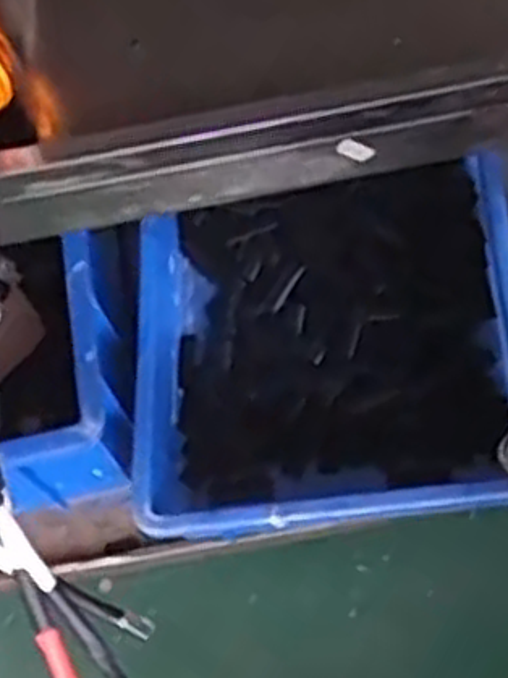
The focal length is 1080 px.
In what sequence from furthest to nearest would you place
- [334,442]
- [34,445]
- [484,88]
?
[334,442]
[34,445]
[484,88]

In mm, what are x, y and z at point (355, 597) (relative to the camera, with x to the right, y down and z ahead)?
(128, 325, 1343)

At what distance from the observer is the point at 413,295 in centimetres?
86.6

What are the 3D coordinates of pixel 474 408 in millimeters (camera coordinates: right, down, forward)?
(172, 54, 830)

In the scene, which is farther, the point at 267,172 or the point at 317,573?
the point at 317,573

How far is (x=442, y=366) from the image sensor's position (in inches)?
33.14

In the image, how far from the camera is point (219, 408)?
866 millimetres

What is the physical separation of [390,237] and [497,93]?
1.334ft

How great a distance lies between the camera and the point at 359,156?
51.1 centimetres

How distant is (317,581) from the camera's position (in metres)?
1.355

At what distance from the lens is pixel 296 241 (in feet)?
2.910

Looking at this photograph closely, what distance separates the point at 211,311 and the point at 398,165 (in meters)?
0.401

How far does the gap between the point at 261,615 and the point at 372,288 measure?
619mm

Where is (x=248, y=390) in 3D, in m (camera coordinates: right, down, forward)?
(-0.004, 0.042, 0.866)

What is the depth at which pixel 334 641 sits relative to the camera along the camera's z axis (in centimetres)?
132.3

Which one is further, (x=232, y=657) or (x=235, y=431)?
(x=232, y=657)

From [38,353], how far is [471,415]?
376 millimetres

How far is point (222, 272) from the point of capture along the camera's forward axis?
0.914 metres

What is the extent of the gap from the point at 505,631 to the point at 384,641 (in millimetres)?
149

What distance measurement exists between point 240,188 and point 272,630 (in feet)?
2.982

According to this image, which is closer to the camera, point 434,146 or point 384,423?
point 434,146

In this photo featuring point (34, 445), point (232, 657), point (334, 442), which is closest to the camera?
point (34, 445)

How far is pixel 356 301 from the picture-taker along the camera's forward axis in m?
0.878
